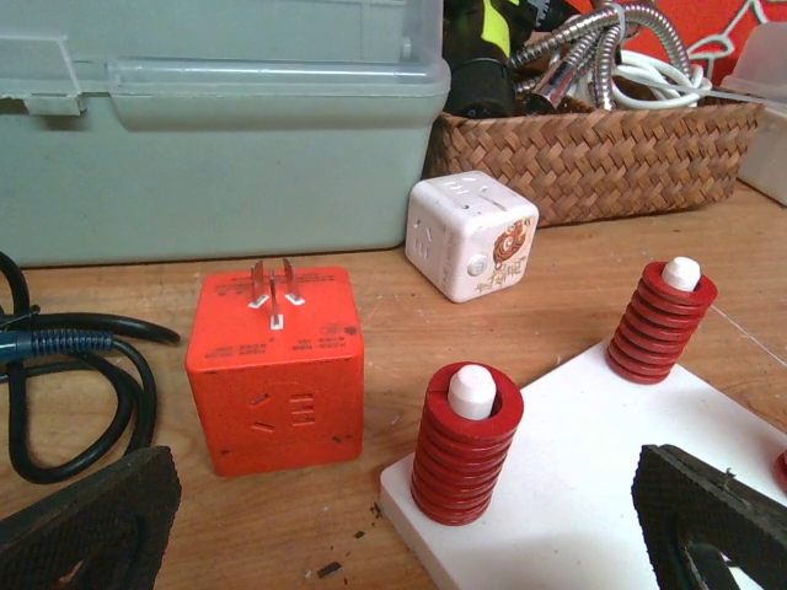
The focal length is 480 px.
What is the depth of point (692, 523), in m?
0.076
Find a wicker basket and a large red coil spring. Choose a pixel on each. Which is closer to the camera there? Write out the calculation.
Wicker basket: pixel (597, 165), depth ~ 33.6 cm
Large red coil spring: pixel (460, 451), depth ~ 13.9 cm
Depths: 13.9 < 33.6
Closer: large red coil spring
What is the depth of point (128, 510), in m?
0.080
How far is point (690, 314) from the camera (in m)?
0.199
